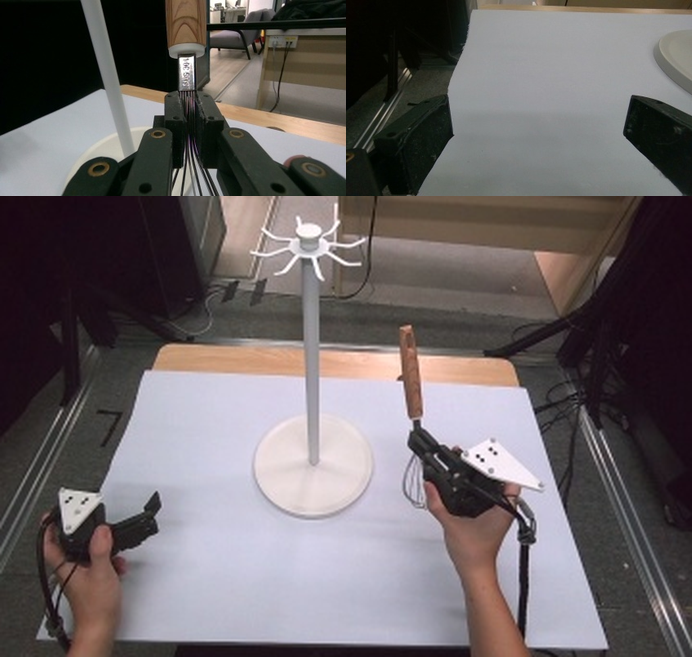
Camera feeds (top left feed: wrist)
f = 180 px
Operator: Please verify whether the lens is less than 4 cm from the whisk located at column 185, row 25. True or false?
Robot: False
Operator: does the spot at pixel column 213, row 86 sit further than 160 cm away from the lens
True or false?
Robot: True
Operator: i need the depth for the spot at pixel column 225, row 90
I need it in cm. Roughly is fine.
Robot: Maybe 209 cm.
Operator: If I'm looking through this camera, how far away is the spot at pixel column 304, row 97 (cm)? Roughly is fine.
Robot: Depth: 180 cm.
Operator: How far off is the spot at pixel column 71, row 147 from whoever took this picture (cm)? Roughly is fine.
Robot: About 37 cm.
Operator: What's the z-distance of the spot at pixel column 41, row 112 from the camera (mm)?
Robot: 1054 mm from the camera.
